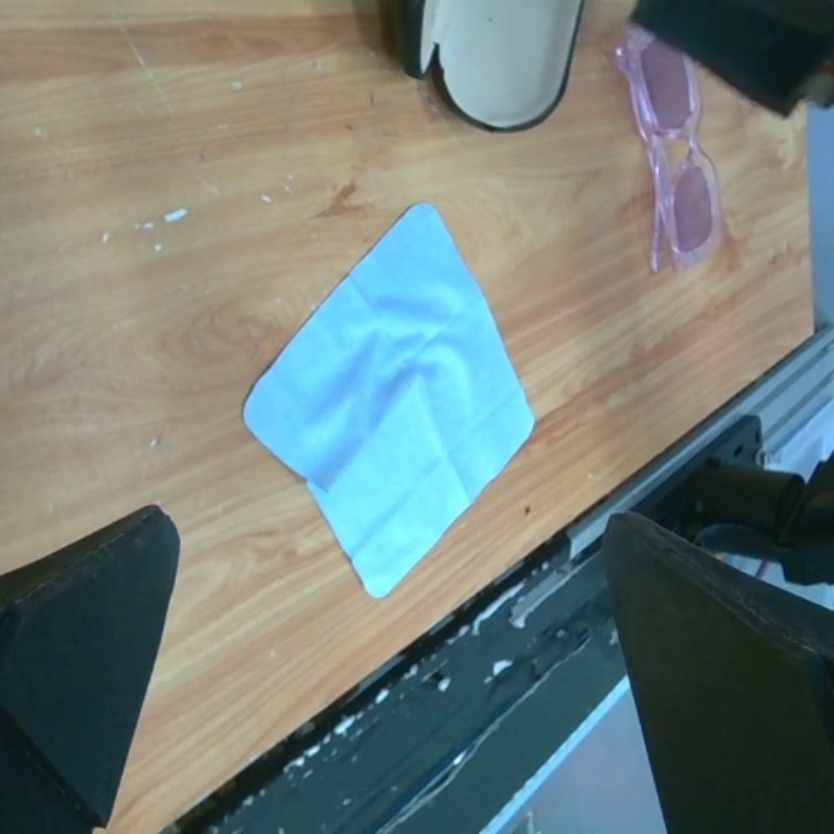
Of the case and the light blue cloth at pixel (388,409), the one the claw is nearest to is the light blue cloth.
